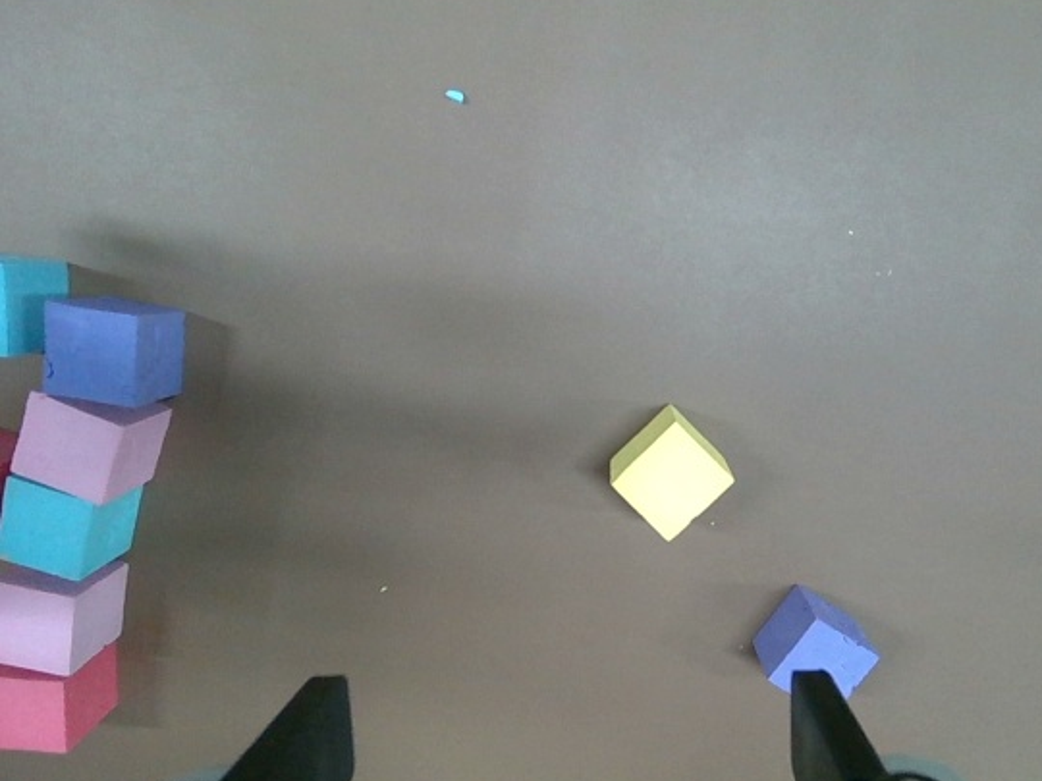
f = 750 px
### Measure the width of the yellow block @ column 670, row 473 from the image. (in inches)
2.7 in

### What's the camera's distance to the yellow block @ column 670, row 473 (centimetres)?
50.1 cm

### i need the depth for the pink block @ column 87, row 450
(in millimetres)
492 mm

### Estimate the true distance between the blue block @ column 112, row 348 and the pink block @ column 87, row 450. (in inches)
2.9 in

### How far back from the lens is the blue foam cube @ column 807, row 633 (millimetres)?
528 mm

